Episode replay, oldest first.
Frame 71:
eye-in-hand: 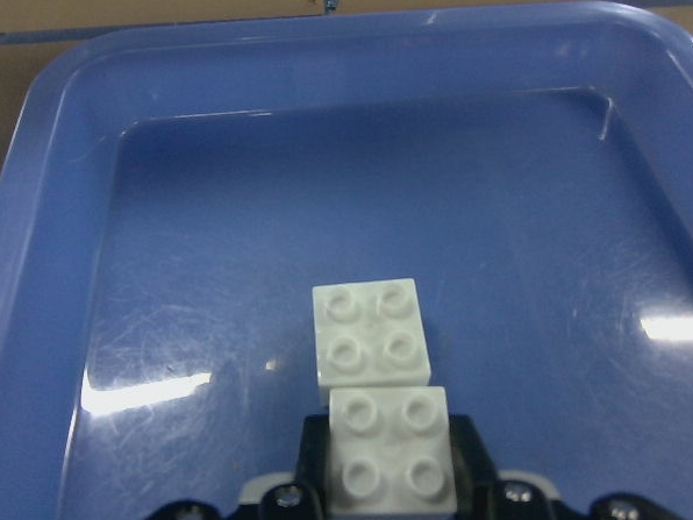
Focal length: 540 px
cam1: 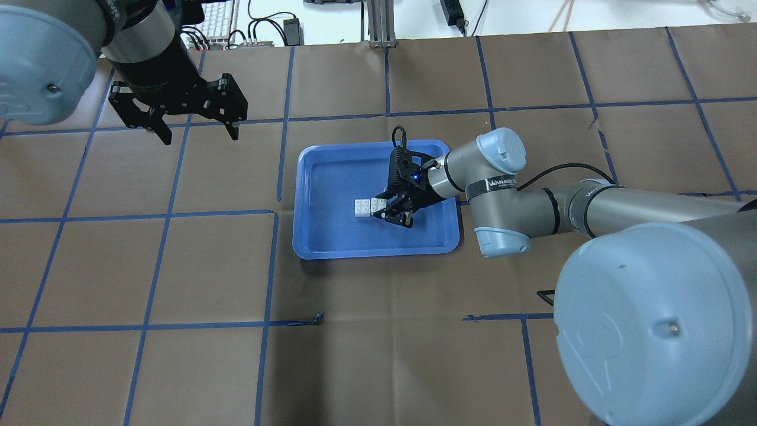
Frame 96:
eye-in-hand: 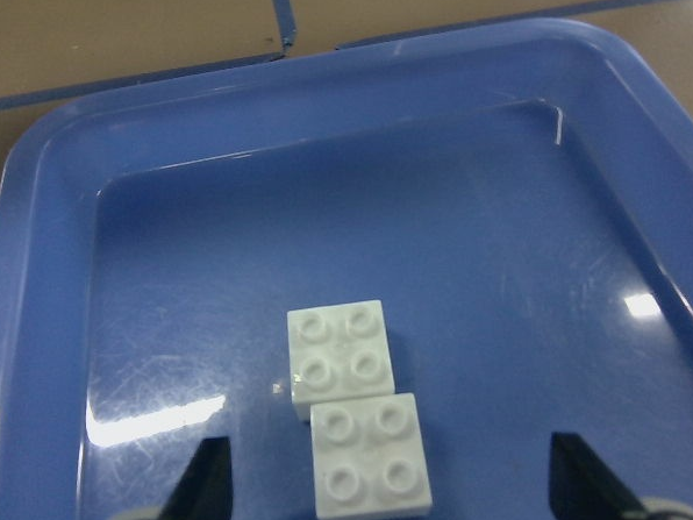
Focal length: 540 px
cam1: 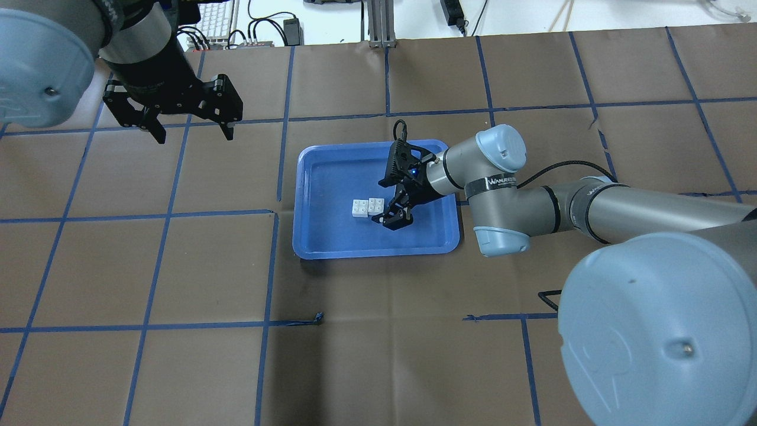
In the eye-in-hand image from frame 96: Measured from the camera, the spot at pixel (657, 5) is 30.0cm away.
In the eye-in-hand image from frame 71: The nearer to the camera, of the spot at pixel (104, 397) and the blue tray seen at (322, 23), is the spot at pixel (104, 397).
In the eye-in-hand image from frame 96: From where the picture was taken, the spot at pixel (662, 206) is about 20.4cm away.
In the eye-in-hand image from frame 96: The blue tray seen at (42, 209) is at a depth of 21.2cm.
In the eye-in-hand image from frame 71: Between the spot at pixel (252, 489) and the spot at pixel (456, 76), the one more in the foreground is the spot at pixel (252, 489).
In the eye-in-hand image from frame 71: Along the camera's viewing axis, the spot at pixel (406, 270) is 19.4cm out.
